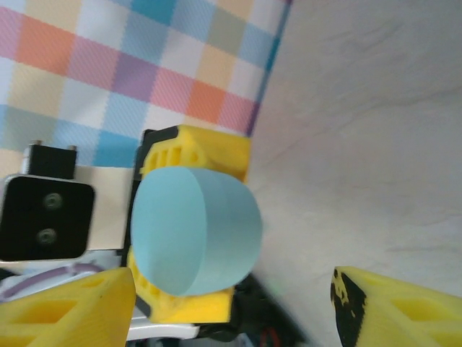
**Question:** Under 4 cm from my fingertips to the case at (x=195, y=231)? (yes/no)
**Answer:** yes

